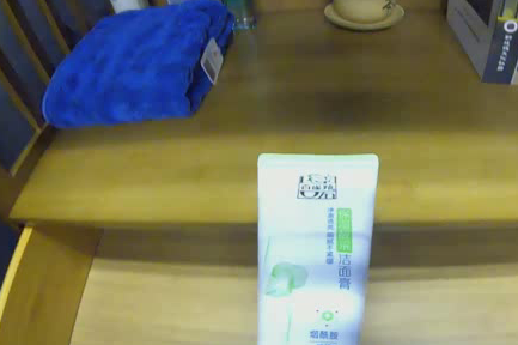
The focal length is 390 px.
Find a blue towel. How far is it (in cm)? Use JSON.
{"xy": [128, 79], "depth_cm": 32.0}
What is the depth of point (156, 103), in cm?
32.3
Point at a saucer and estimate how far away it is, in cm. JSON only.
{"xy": [329, 13], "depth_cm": 43.4}
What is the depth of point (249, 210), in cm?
28.6
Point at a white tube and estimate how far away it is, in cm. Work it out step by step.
Pixel: (314, 187)
Endpoints: (258, 307), (362, 309)
Size in pixels = √((362 - 258)² + (309 - 307)²) = 104 px
Physical size ≈ 3.8 cm
Depth = focal length · physical size / size in pixels = 390 · 3.8 / 104 = 14.2 cm
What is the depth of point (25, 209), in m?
0.299
